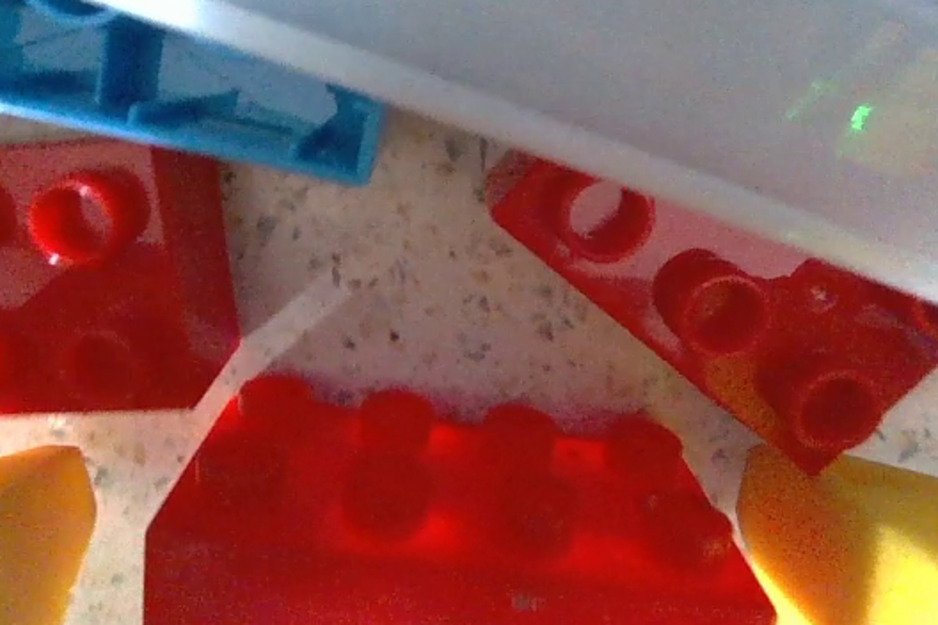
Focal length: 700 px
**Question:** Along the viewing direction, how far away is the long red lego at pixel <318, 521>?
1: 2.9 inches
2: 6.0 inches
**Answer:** 1

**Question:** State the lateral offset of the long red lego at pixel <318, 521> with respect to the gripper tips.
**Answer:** 0.4 inches to the left.

